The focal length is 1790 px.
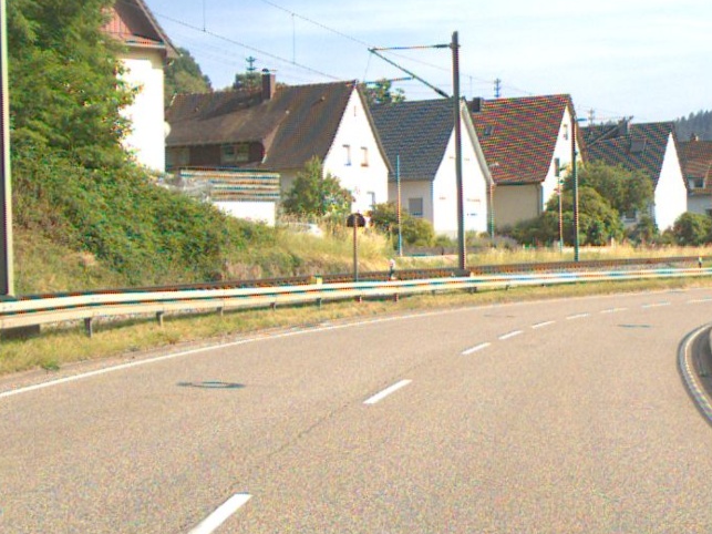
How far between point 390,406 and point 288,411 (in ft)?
4.55

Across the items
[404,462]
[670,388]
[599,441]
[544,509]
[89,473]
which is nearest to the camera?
[544,509]

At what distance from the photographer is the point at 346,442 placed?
15258mm

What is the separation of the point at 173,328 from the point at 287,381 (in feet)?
24.7

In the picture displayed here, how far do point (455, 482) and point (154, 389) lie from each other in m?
8.63

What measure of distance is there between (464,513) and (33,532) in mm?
2643

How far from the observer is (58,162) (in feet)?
167

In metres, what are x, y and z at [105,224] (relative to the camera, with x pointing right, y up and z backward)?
(-6.96, 1.13, -50.57)

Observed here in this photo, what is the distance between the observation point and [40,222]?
49.0 m

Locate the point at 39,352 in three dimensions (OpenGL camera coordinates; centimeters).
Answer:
(-401, -104, -2312)

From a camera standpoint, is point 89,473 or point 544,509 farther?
point 89,473

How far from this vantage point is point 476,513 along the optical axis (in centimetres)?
1110

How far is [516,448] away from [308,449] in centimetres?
183

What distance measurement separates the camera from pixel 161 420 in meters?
17.0

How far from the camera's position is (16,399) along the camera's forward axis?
18.9 meters

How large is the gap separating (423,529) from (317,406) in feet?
27.6

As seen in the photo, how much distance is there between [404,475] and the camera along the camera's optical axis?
13.0m

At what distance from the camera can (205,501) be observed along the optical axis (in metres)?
11.4

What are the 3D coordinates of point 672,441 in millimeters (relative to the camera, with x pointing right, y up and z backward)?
(2847, -1497, -15928)

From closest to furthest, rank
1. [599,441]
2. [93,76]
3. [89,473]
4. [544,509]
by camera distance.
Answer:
[544,509] < [89,473] < [599,441] < [93,76]

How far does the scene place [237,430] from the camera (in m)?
16.2

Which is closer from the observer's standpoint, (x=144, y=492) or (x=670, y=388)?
(x=144, y=492)
